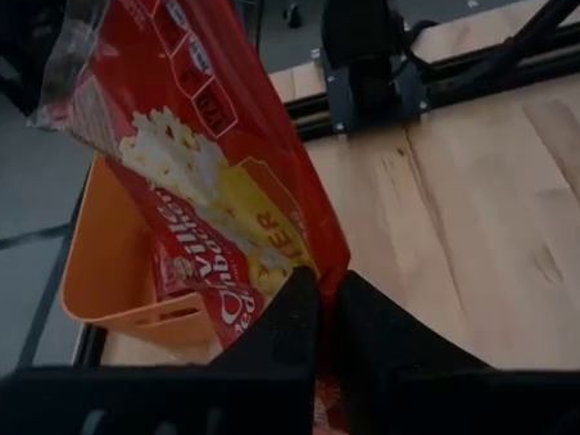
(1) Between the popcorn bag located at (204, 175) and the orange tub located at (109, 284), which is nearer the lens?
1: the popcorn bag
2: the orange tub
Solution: 1
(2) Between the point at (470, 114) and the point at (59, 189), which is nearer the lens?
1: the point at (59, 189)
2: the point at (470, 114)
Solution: 2
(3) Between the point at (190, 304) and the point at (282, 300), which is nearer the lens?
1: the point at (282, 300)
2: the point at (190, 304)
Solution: 1
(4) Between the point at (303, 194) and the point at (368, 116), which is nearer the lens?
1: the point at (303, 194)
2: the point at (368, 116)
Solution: 1
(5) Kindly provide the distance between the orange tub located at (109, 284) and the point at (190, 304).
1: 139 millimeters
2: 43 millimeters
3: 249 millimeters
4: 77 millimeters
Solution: 1
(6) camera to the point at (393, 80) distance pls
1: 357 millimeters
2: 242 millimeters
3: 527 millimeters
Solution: 3
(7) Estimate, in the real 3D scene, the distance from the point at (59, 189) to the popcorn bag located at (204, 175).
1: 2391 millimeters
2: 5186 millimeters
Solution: 1
